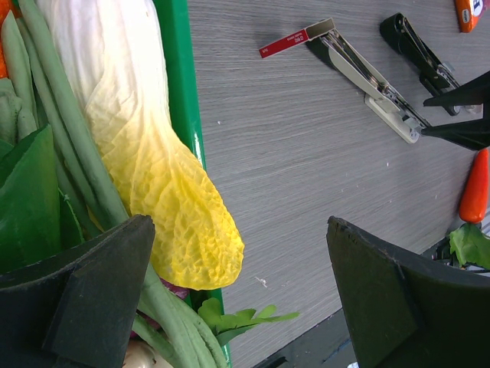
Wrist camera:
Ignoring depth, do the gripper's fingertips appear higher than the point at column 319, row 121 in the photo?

Nope.

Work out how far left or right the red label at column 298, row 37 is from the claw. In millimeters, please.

Right: 53 millimeters.

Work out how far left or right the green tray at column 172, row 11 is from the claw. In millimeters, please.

Left: 45 millimeters.

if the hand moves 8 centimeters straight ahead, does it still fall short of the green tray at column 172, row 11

Yep.

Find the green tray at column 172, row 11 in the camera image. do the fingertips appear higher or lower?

Lower.

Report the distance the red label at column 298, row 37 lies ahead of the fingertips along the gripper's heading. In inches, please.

Approx. 8 inches.

